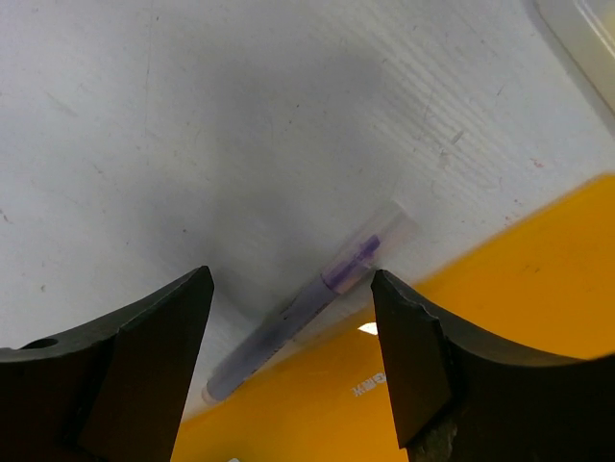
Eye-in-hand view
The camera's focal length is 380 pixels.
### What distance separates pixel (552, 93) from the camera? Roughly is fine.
Approximately 12 centimeters

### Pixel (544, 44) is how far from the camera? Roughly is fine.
Approximately 12 centimeters

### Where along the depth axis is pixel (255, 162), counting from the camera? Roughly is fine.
Approximately 14 centimeters

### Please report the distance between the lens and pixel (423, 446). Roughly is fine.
Approximately 9 centimeters

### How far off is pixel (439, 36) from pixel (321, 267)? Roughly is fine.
Approximately 9 centimeters

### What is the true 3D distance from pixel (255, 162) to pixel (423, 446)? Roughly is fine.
Approximately 10 centimeters

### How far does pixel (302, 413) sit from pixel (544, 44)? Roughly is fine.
Approximately 17 centimeters

